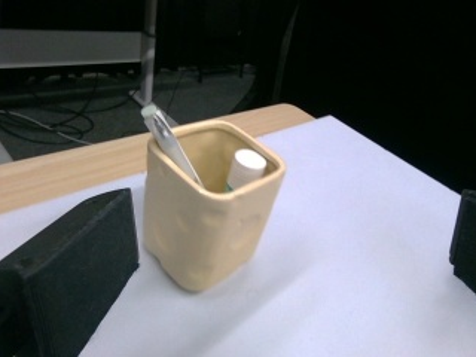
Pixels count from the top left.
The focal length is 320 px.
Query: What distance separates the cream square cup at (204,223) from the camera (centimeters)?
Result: 21.0
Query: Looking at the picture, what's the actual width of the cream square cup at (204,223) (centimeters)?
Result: 9.9
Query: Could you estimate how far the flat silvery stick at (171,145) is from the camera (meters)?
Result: 0.218
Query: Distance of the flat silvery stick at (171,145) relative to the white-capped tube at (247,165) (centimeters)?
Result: 5.8
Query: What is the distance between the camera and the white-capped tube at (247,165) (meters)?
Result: 0.244
